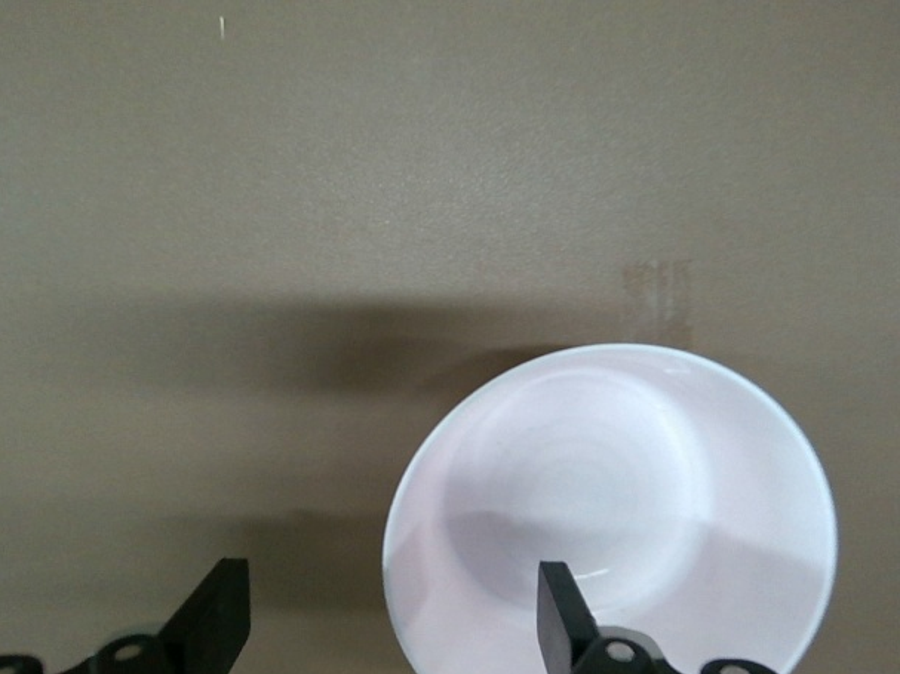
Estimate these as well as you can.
Where does the pink bowl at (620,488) sit relative to the end effector, in its frame, along all three axes?
The fingertips need to go 74 mm right, 18 mm up and 28 mm forward.
